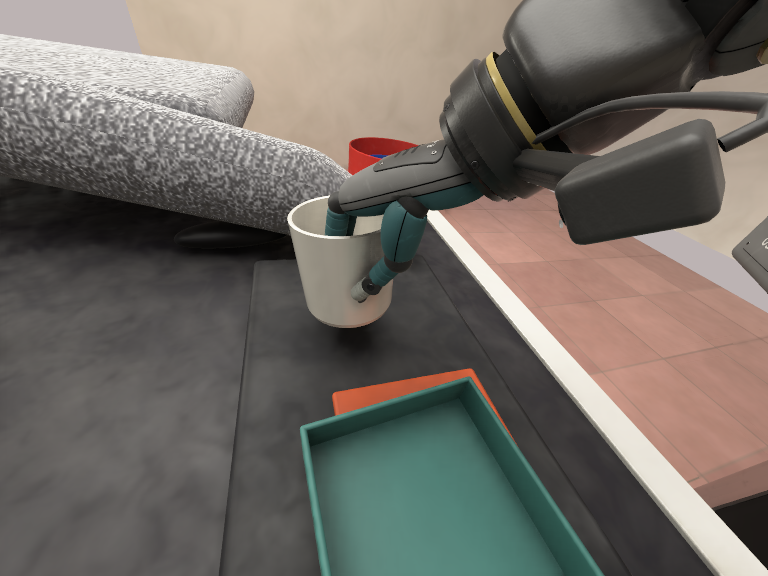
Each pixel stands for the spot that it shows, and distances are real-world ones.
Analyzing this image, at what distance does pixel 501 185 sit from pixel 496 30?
12.131 feet

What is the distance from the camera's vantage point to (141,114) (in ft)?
0.979

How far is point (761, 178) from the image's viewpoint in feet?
8.153

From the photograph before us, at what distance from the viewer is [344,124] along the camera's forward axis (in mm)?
2879

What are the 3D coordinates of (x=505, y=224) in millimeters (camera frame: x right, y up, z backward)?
(1108, 579, -2570)

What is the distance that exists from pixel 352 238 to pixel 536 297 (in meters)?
1.851

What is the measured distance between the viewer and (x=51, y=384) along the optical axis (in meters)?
0.228

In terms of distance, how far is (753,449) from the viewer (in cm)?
114.8

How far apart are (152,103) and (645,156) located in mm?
457

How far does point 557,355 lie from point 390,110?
3217mm

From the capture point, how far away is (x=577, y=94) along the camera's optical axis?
0.092m

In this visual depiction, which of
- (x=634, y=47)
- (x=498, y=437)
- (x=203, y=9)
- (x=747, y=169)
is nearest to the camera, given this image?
(x=634, y=47)

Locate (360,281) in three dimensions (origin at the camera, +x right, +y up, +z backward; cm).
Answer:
(-1.7, 0.5, -20.5)

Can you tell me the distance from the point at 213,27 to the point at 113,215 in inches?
109.58

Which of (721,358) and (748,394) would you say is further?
(721,358)

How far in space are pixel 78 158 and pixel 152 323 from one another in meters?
0.186

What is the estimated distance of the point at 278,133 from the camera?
2.775m

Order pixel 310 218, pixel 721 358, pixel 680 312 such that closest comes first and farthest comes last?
1. pixel 310 218
2. pixel 721 358
3. pixel 680 312

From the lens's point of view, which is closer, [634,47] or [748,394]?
[634,47]

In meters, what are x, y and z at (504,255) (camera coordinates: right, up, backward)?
(0.906, 0.244, -2.118)

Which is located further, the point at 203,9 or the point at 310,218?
the point at 203,9

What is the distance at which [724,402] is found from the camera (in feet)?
4.321

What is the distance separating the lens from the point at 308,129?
2.822 m
